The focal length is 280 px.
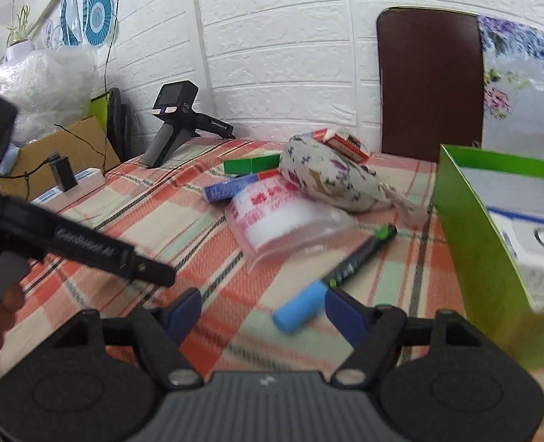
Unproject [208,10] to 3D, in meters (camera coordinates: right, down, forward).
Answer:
(-0.133, -0.452, 0.474)

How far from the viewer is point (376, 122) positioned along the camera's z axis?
44.6 centimetres

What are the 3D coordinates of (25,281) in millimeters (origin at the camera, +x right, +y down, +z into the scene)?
(-294, 70, 238)

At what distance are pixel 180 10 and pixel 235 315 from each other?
0.660m

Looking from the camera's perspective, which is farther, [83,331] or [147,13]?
[147,13]

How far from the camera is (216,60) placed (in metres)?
0.535

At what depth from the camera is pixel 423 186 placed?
0.321m

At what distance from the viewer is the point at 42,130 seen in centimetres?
52.1

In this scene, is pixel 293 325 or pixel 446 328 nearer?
pixel 446 328

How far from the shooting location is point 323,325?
0.576 ft

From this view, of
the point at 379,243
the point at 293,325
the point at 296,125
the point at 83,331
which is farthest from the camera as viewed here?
the point at 296,125

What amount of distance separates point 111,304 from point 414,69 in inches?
19.34

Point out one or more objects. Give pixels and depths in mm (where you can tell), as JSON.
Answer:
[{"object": "HP carton", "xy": [537, 247]}, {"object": "marker", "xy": [339, 273], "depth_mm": 198}]

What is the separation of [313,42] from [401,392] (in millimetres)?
517

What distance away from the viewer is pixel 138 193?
1.353 feet

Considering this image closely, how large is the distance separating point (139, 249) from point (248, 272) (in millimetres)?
128

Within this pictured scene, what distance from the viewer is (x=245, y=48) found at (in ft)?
1.607

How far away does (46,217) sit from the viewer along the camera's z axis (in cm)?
10.9
